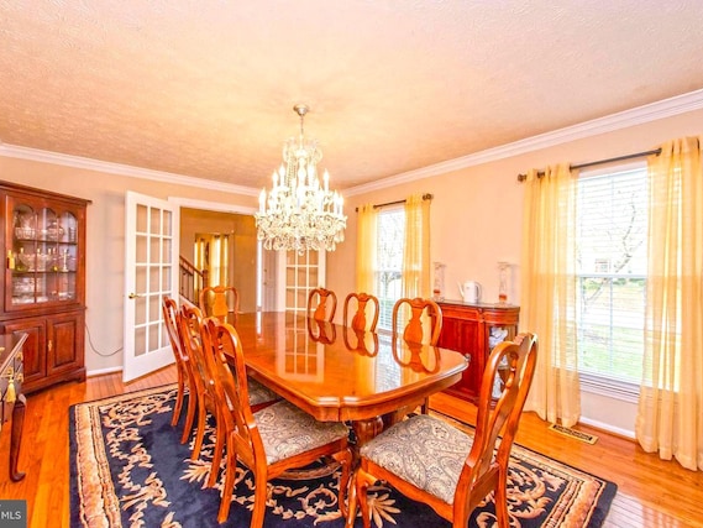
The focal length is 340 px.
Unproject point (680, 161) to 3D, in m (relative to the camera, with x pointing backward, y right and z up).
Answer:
(-2.38, 2.20, 0.69)

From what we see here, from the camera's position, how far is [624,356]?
268cm

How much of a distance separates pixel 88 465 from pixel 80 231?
239 cm

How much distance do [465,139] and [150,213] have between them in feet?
11.4

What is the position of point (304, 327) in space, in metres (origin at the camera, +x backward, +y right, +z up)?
(-2.90, -0.41, -0.55)

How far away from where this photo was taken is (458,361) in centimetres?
194

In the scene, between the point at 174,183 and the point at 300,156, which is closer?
the point at 300,156

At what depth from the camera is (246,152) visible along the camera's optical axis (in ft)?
11.0

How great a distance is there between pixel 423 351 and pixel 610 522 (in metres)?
1.19

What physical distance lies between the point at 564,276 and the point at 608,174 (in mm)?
849

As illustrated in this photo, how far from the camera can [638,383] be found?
8.55 feet

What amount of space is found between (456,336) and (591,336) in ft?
3.45

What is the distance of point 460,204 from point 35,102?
372 cm

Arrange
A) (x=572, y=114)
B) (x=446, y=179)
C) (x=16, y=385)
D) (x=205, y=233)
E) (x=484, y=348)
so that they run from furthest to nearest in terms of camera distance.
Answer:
(x=205, y=233) → (x=446, y=179) → (x=484, y=348) → (x=572, y=114) → (x=16, y=385)

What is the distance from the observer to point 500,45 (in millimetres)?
1777

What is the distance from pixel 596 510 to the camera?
5.98ft

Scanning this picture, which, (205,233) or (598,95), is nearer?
(598,95)

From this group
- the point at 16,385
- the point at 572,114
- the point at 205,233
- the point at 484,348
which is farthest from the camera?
the point at 205,233

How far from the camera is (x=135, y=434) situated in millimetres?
2396

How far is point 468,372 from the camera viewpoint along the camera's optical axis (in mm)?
3228

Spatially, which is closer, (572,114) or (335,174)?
(572,114)

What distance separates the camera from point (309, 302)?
3226mm

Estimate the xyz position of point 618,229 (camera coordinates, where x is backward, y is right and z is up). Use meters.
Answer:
(-2.72, 2.05, 0.27)
